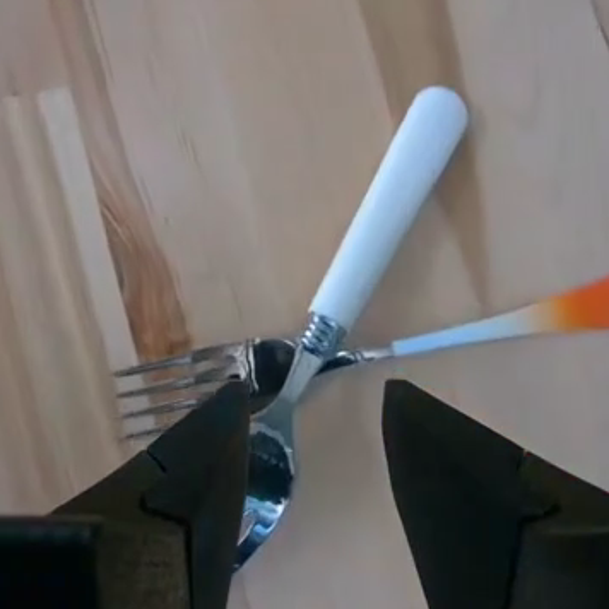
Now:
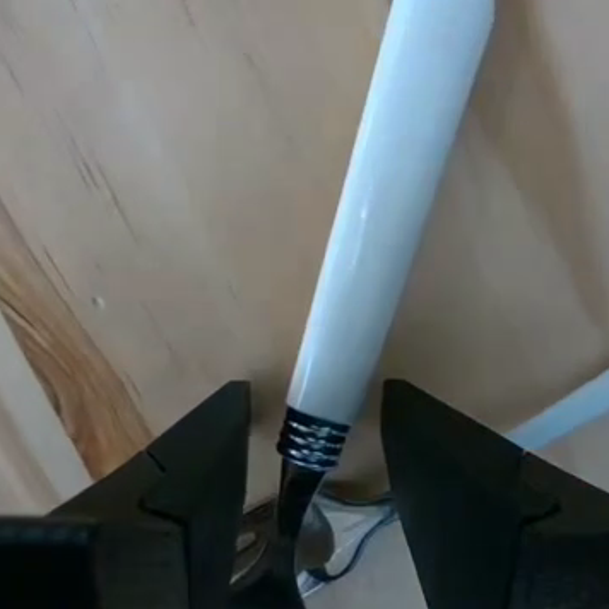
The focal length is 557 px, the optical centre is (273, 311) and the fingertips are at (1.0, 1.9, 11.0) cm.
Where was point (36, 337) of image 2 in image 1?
[119, 232]
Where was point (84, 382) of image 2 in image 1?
[144, 268]
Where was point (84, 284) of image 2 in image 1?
[163, 209]
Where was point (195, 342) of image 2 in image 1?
[228, 261]
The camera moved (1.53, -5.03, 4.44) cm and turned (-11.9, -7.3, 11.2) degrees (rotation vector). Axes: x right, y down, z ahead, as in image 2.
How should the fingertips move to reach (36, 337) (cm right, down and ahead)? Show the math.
Same point in image 1: (119, 232)
Lens distortion: small
Corrected for the turn = (119, 232) rotated by (11.9, 7.3, -11.2) degrees = (164, 139)
Parallax in y = 139 - 337 = -198 px
Pixels from centre = 139 - 311 = -172 px
Depth = (focal length * move down - pixels from centre * move ahead) / parallax = (557 * (-5.03) - (-172) * 4.44) / (-198) = (-2801.71 - (-763.68)) / (-198) = -2038.03 / (-198) = 10.3 cm
Right of the camera = (x - centre x) * depth / focal length = (36 - 273) * 10.3 / 557 = -4.4 cm
Down from the camera = (y - centre y) * depth / focal length = (337 - 311) * 10.3 / 557 = 0.5 cm
Offset = (right, down, depth) - fingertips = (-4.4, 0.5, 10.3) - (1.0, 1.9, 11.0) = (-5.4, -1.4, -0.7) cm
Would the fingertips close on that exact spot? no
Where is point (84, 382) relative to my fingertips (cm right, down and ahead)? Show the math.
Same point in image 1: (144, 268)
Lens distortion: small
Corrected for the turn = (144, 268) rotated by (11.9, 7.3, -11.2) degrees = (196, 171)
Parallax in y = 171 - 382 = -211 px
Pixels from centre = 171 - 311 = -140 px
Depth = (focal length * move down - pixels from centre * move ahead) / parallax = (557 * (-5.03) - (-140) * 4.44) / (-211) = (-2801.71 - (-621.6)) / (-211) = -2180.11 / (-211) = 10.3 cm
Right of the camera = (x - centre x) * depth / focal length = (84 - 273) * 10.3 / 557 = -3.5 cm
Down from the camera = (y - centre y) * depth / focal length = (382 - 311) * 10.3 / 557 = 1.3 cm
Offset = (right, down, depth) - fingertips = (-3.5, 1.3, 10.3) - (1.0, 1.9, 11.0) = (-4.5, -0.6, -0.7) cm
Would the fingertips close on that exact spot? maybe
